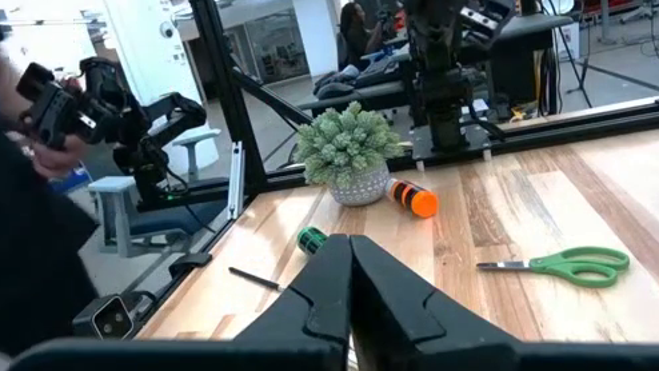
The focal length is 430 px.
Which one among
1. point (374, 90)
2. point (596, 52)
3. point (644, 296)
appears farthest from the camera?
point (596, 52)

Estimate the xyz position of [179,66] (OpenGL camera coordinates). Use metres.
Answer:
(-1.426, 1.132, -4.007)

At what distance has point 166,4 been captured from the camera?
3868 millimetres

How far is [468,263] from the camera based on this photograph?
1.472 ft

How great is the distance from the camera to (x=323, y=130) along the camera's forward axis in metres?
0.61

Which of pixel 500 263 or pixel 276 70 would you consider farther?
pixel 276 70

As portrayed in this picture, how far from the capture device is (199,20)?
0.72 meters

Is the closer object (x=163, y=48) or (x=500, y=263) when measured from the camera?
(x=500, y=263)

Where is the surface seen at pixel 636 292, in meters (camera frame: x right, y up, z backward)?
(0.246, -0.086, -0.358)

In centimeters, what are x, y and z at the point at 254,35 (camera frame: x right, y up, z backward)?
(-85.7, 169.6, -481.7)

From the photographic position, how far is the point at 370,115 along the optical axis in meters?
0.63

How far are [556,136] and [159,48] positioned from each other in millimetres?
3837

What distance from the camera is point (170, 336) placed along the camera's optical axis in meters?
0.45

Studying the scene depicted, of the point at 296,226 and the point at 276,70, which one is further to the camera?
the point at 276,70

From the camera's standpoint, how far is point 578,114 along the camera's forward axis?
0.78 metres

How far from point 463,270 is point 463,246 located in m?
0.05

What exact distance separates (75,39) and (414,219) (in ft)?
15.28

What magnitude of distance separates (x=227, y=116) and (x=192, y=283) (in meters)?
0.34

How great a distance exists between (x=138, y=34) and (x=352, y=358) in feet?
13.01

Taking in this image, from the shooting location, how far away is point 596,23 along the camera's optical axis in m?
4.91

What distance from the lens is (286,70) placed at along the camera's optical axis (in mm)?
4909

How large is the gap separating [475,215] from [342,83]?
866mm

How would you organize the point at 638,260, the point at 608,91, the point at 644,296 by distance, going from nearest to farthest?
the point at 644,296 → the point at 638,260 → the point at 608,91
